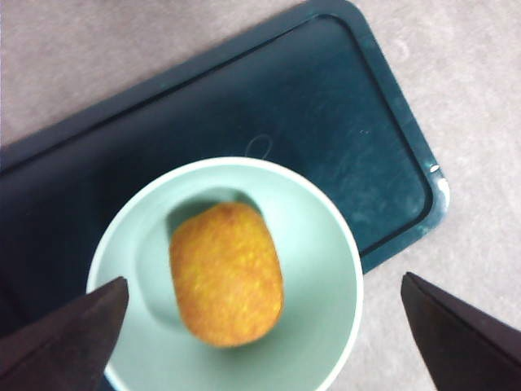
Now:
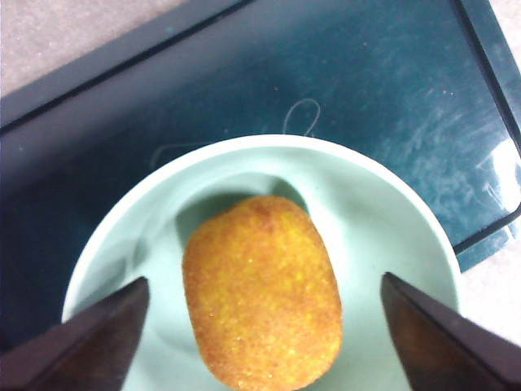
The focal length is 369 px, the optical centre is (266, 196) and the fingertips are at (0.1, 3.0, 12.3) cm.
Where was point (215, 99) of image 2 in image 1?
[195, 133]
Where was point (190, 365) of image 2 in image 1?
[171, 331]
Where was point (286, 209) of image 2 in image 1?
[243, 209]
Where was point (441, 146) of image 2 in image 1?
[361, 170]
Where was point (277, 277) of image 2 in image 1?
[235, 255]
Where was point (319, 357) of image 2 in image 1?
[265, 313]
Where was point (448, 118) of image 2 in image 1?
[365, 150]
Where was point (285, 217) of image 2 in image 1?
[242, 215]
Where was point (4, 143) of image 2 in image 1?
[37, 165]
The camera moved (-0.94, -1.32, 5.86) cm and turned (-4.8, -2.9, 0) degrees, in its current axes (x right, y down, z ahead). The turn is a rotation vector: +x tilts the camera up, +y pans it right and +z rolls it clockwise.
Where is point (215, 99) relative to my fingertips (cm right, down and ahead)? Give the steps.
Same point in image 1: (195, 133)
Lens distortion: small
Without the rotation = (195, 133) rotated by (4.8, 2.9, 0) degrees = (213, 101)
Disparity in x = 213 - 215 = -2 px, too small to triangulate
Estimated depth: about 16.2 cm
Right of the camera = (x - centre x) * depth / focal length = (215 - 266) * 16.2 / 369 = -2.2 cm
Down from the camera = (y - centre y) * depth / focal length = (99 - 196) * 16.2 / 369 = -4.3 cm
Offset = (right, down, depth) - fingertips = (-2.2, -4.3, 16.2) - (0.1, 3.0, 12.3) = (-2.3, -7.3, 3.9) cm
Between the fingers? no
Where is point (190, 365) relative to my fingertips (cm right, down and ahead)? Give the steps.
Same point in image 1: (171, 331)
Lens distortion: small
Without the rotation = (171, 331) rotated by (4.8, 2.9, 0) degrees = (193, 296)
Disparity in y = 296 - 365 = -69 px
Pixels from centre = 296 - 196 = 100 px
Depth = (focal length * move down - pixels from centre * move ahead) / disparity = (369 * (-1.32) - 100 * 5.86) / (-69) = (-487.08 - 586) / (-69) = -1073.08 / (-69) = 15.6 cm
Right of the camera = (x - centre x) * depth / focal length = (190 - 266) * 15.6 / 369 = -3.2 cm
Down from the camera = (y - centre y) * depth / focal length = (365 - 196) * 15.6 / 369 = 7.1 cm
Offset = (right, down, depth) - fingertips = (-3.2, 7.1, 15.6) - (0.1, 3.0, 12.3) = (-3.3, 4.1, 3.3) cm
Between the fingers? no
